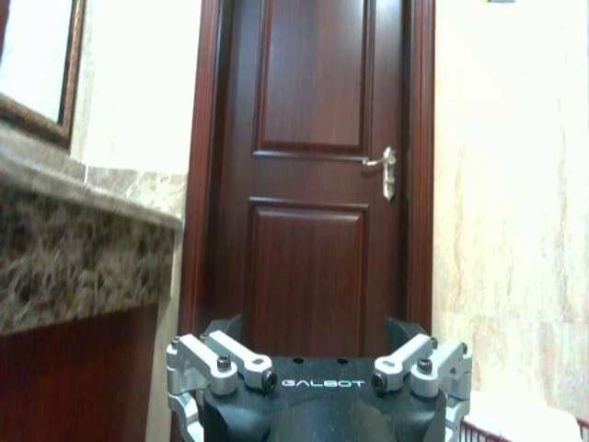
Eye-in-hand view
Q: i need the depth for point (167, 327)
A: Around 97.4 centimetres
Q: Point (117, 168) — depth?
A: Around 102.4 centimetres
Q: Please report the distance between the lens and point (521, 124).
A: Around 98.7 centimetres
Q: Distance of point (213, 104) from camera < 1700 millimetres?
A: Yes
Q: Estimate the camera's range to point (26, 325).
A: Around 49.3 centimetres
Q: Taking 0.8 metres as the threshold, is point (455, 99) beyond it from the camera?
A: Yes
